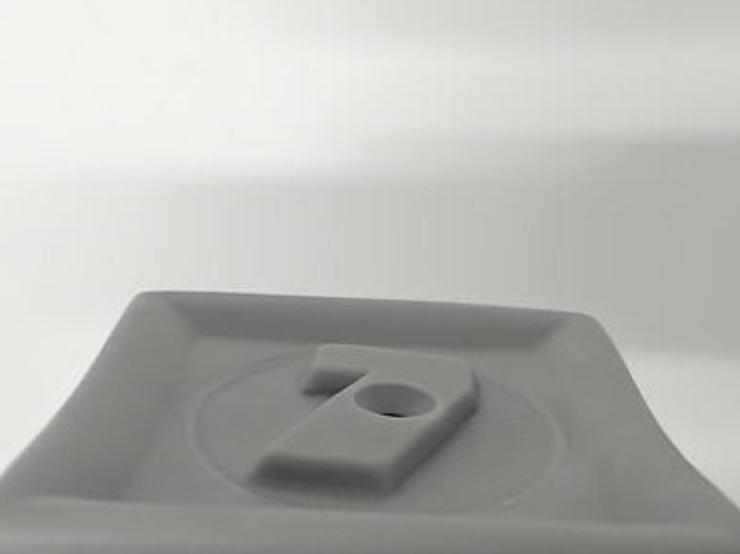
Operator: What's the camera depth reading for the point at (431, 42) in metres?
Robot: Looking through the camera, the point at (431, 42) is about 0.239m away.
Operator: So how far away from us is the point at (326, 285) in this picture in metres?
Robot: The camera sees the point at (326, 285) at a depth of 0.255m.
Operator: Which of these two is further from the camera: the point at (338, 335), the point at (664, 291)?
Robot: Comparing how far the point at (338, 335) and the point at (664, 291) are from the camera, the farther is the point at (664, 291).
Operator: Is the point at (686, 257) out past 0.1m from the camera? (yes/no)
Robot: yes
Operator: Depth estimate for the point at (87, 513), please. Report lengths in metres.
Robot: The distance between the lens and the point at (87, 513) is 0.069m.
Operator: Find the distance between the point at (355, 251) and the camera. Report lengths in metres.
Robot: The depth at the point at (355, 251) is 0.253m.
